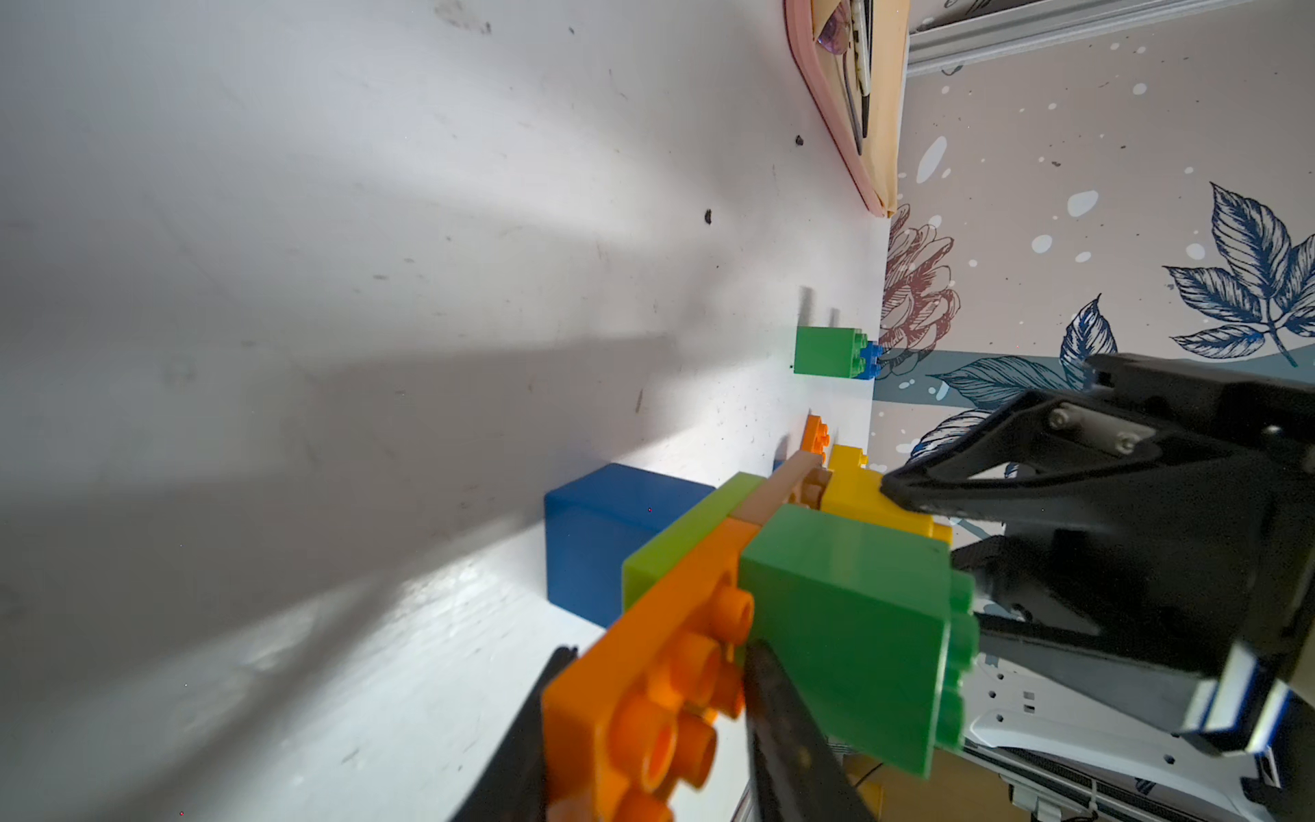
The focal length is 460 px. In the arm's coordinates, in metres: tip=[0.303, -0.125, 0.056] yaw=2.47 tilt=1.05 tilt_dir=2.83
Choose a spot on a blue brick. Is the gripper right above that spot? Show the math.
Blue brick: pixel (605, 533)
Where the gripper would land: (655, 663)
Offset right in the picture ≈ 0.019 m (measured parallel to the ground, though from here the point appears left of the landing spot)
Offset up in the picture ≈ 0.013 m
Picture right, in the arm's axes = (cos(yaw), sin(yaw)) = (cos(2.47), sin(2.47)) = (-0.783, 0.622)
Picture up, in the arm's axes = (-sin(yaw), cos(yaw)) = (-0.622, -0.783)
Move = offset right × picture right + offset up × picture up = 0.019 × (-0.783, 0.622) + 0.013 × (-0.622, -0.783) = (-0.023, 0.002) m
Goal = tip + move = (0.303, -0.125) + (-0.023, 0.002) = (0.280, -0.123) m
Distance to move = √((-0.023)² + 0.002²) = 0.023 m
Lined up (within 0.02 m)? 0.023 ≥ 0.02, so no
